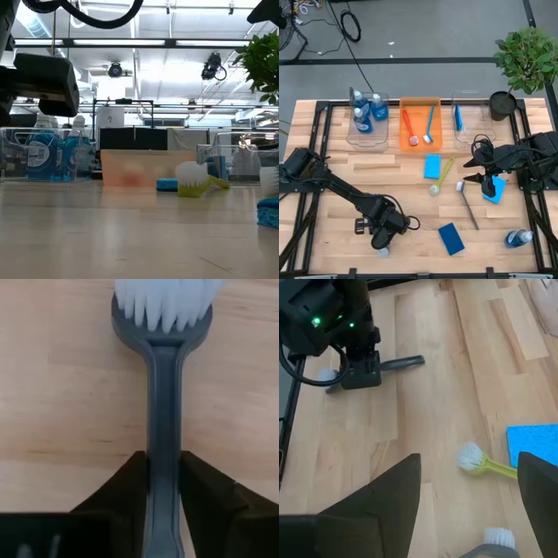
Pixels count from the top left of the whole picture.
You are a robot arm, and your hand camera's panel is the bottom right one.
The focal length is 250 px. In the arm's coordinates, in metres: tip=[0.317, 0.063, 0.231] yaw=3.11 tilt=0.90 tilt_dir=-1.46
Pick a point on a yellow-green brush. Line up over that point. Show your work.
Yellow-green brush: pixel (492, 465)
Spot straight below the gripper: (488, 528)
Offset right in the picture: about 0.011 m
Offset up in the picture: about 0.077 m
Picture right, in the arm's axes = (cos(yaw), sin(yaw)) = (cos(3.11), sin(3.11)) = (-1.000, 0.032)
Picture up, in the arm's axes = (-sin(yaw), cos(yaw)) = (-0.032, -1.000)
Move = offset right * picture right + offset up * picture up = 0.011 * (-1.000, 0.032) + 0.077 * (-0.032, -1.000) = (-0.013, -0.077) m
Goal = tip + move = (0.317, 0.063) + (-0.013, -0.077) = (0.304, -0.014) m
Distance to move = sqrt((-0.013)^2 + (-0.077)^2) = 0.078 m
Lined up before moving (within 0.02 m)? 0.078 >= 0.02, so no
